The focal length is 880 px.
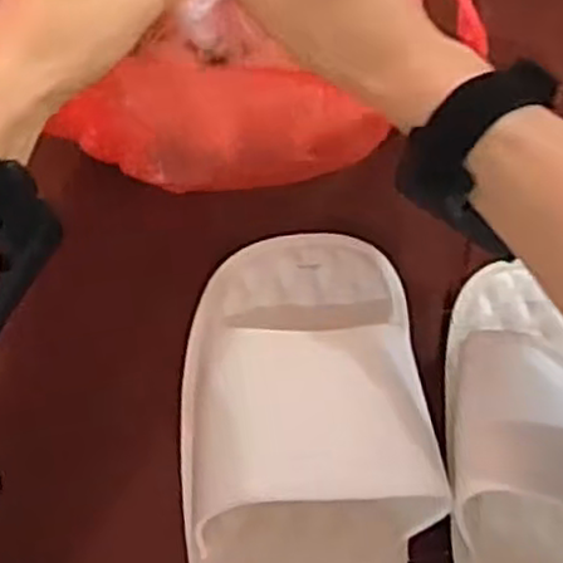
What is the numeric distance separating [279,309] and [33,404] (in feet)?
0.472

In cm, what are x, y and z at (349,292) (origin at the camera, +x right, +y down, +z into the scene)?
(3.3, 0.5, 44.8)

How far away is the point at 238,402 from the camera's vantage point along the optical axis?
0.404 meters

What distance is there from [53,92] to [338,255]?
17.5cm

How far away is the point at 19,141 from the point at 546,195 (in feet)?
0.668

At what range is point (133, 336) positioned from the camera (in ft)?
1.588

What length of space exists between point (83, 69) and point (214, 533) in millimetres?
219

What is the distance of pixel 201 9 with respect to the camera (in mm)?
368

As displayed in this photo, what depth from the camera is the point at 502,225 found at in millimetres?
361

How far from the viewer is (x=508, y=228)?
359 mm

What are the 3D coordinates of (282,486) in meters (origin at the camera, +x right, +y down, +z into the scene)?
(-0.001, 0.092, 0.398)

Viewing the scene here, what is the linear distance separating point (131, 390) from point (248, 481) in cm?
10.8

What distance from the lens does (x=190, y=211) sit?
48.9 cm

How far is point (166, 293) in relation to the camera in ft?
1.602

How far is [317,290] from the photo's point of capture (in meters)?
0.447

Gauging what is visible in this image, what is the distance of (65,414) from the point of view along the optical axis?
18.40 inches

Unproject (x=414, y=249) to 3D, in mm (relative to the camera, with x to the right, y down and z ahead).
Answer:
(70, -17, 477)
